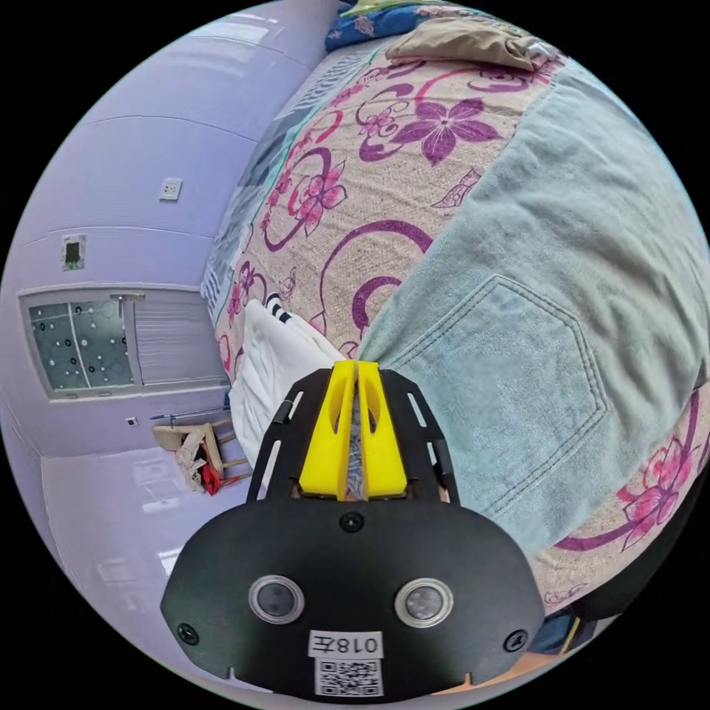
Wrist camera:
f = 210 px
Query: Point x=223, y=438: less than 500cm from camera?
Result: yes
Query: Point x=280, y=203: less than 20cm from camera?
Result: no
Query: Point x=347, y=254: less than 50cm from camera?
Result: yes
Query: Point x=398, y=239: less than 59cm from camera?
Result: yes
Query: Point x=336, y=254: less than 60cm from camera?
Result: yes
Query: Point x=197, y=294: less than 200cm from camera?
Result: yes
